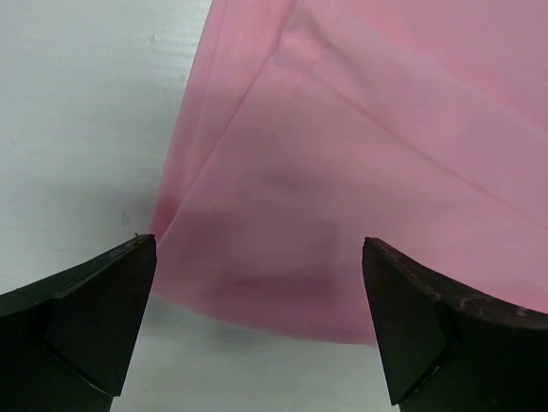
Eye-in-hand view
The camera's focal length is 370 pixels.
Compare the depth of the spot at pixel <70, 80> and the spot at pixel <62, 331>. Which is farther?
spot at pixel <70, 80>
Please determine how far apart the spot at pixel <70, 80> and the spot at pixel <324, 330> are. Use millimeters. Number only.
173
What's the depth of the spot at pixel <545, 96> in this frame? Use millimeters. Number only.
169
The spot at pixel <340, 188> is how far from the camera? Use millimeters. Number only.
176
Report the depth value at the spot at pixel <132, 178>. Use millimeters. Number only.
175
